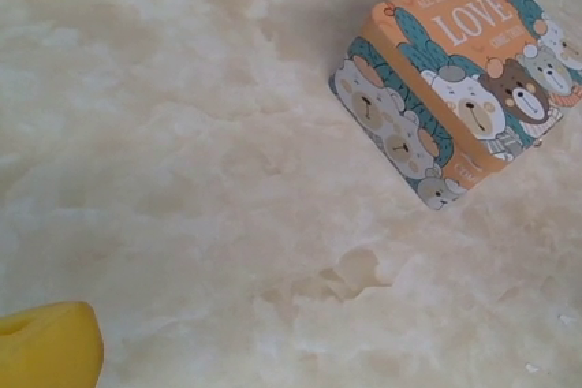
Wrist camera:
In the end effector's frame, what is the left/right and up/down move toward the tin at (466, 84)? Right: 6.2 cm, down: 4.5 cm.
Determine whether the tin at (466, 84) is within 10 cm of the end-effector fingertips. No.
